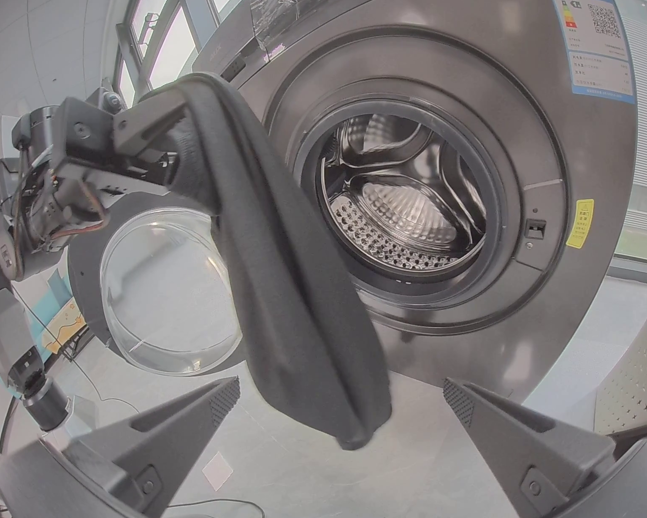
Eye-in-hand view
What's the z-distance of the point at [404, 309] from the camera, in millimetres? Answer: about 374 millimetres
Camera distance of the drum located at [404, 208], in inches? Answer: about 22 inches
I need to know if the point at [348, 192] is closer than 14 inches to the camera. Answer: no
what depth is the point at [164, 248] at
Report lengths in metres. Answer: about 0.32 metres
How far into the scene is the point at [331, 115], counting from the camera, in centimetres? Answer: about 24 centimetres
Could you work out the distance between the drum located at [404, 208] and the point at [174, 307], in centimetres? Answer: about 59 centimetres
